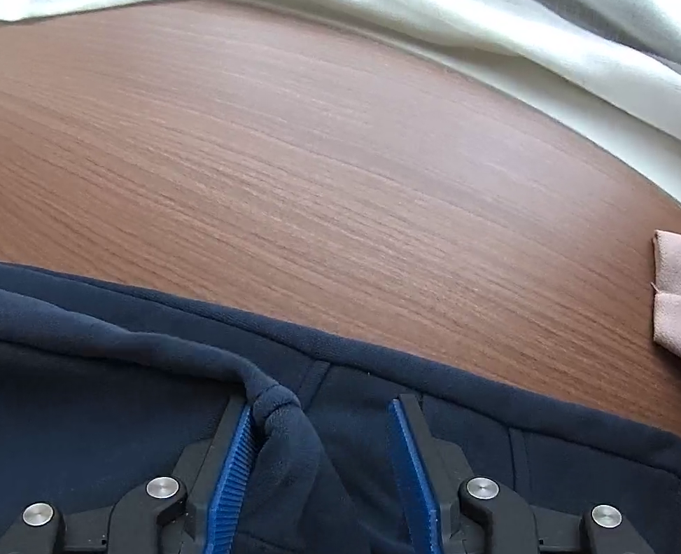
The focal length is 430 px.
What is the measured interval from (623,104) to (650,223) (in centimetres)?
6.9

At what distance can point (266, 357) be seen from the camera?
152 millimetres

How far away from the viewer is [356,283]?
0.551 feet

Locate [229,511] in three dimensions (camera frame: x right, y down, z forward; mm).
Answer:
(-23, 50, 80)

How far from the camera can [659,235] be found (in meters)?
0.176

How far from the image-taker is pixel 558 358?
0.164 m

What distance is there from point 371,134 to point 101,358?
14.7 cm

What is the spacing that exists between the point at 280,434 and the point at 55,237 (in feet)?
0.447

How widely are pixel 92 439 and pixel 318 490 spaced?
0.274 ft

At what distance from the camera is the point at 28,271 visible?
0.155 meters

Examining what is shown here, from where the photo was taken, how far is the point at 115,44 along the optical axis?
0.647 feet

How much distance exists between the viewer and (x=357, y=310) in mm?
165

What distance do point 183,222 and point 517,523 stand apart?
16.0 centimetres

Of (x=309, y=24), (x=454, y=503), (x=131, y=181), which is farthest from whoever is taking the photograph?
(x=309, y=24)

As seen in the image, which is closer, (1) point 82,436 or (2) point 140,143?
(1) point 82,436

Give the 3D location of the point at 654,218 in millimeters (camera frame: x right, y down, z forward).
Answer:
(169, -32, 186)

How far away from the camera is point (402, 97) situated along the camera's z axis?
0.633 ft

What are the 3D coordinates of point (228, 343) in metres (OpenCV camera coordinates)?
(-0.041, 0.024, 0.153)

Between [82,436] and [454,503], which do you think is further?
[82,436]

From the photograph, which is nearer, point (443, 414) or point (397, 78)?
point (443, 414)

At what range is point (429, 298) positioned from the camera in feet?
0.551

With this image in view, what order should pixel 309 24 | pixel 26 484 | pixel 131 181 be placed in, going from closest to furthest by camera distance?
pixel 26 484 → pixel 131 181 → pixel 309 24

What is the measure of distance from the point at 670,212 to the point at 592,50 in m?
0.099
